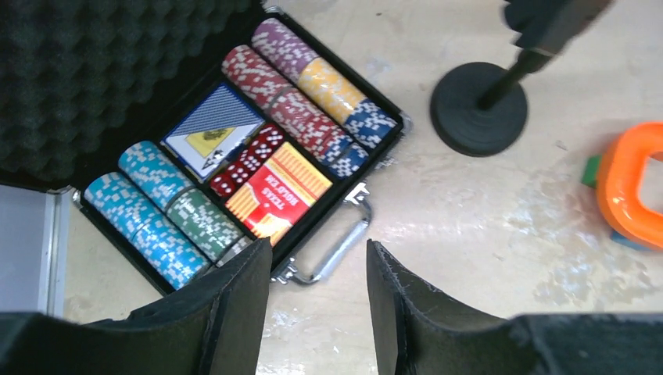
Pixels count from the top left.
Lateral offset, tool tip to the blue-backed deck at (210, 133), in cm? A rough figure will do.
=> 12 centimetres left
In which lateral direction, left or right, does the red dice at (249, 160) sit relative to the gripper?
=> left
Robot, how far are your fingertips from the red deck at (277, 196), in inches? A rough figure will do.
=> ~8 inches
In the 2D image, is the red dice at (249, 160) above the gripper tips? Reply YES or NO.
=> YES
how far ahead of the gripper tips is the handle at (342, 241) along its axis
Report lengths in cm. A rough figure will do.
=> ~11 centimetres
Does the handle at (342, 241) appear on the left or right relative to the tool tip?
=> right
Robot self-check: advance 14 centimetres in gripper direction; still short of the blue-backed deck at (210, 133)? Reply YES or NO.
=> YES
